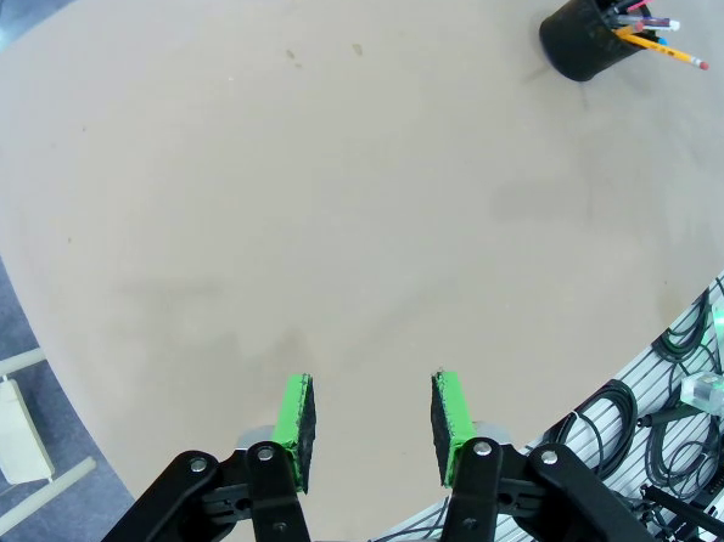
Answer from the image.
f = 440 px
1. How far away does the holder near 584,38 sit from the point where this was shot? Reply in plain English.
The camera sees the holder near 584,38 at a depth of 12.9 inches.
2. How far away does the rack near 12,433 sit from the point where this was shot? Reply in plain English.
The camera sees the rack near 12,433 at a depth of 34.8 inches.
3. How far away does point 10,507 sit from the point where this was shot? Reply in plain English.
The camera sees point 10,507 at a depth of 37.2 inches.
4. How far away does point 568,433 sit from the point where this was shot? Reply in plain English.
The camera sees point 568,433 at a depth of 22.3 inches.
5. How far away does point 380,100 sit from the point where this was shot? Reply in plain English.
The camera sees point 380,100 at a depth of 14.2 inches.
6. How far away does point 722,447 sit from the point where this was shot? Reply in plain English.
The camera sees point 722,447 at a depth of 25.2 inches.
